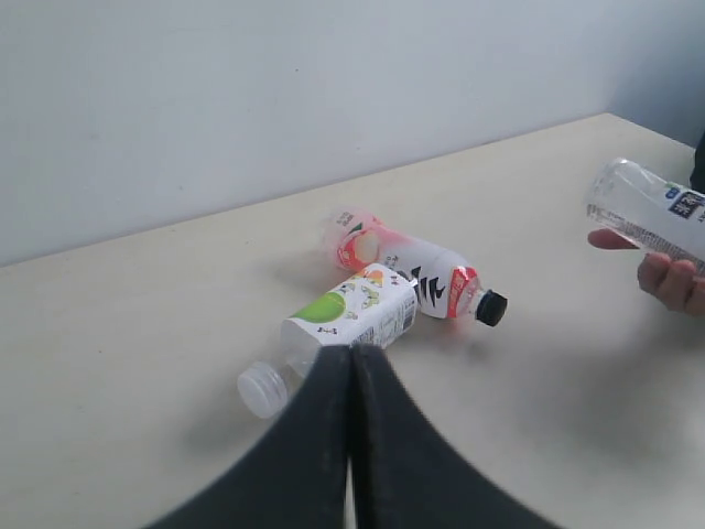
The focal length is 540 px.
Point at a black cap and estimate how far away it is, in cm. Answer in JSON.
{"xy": [492, 303], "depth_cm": 49.9}
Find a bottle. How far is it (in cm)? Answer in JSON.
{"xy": [358, 241], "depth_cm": 54.9}
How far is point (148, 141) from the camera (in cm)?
59.5
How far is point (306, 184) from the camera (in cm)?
73.5
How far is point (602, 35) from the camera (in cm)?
87.3
